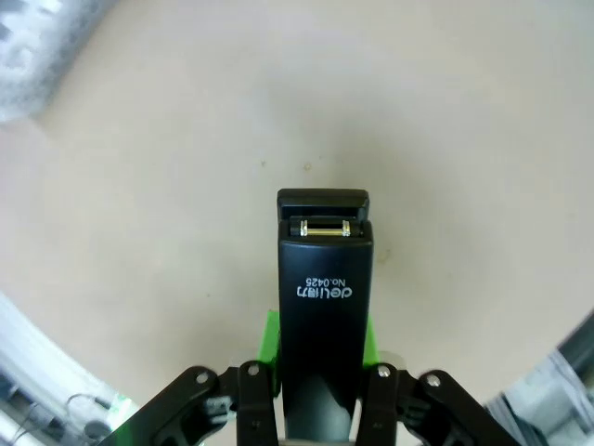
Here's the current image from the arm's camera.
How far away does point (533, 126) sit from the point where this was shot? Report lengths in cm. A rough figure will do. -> about 15 cm
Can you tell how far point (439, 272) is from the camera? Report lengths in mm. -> about 188 mm
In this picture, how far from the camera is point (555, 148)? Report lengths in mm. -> about 154 mm
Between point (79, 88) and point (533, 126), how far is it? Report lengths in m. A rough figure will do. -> about 0.26 m
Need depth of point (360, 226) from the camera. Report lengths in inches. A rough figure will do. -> about 4 in
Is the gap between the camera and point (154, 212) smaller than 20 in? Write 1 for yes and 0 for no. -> 1
